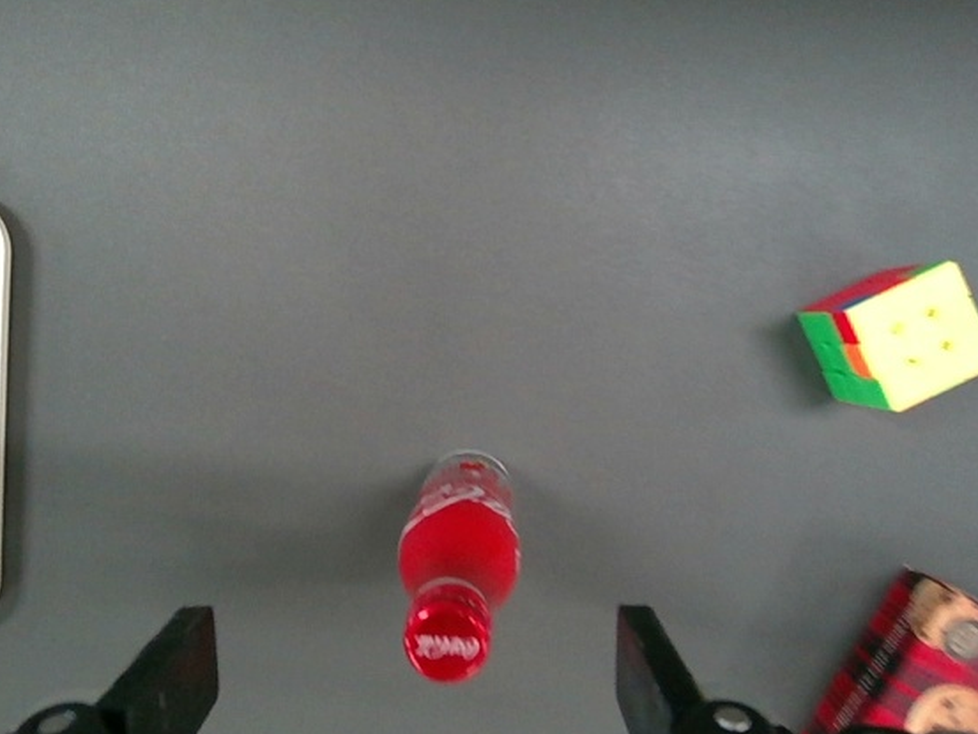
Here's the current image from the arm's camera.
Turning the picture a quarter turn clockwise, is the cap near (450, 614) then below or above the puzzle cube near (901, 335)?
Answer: above
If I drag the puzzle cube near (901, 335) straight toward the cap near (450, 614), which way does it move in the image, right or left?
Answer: left
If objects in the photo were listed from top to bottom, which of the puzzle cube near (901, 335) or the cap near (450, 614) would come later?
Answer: the cap
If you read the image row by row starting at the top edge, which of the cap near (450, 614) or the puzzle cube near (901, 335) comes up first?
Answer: the puzzle cube
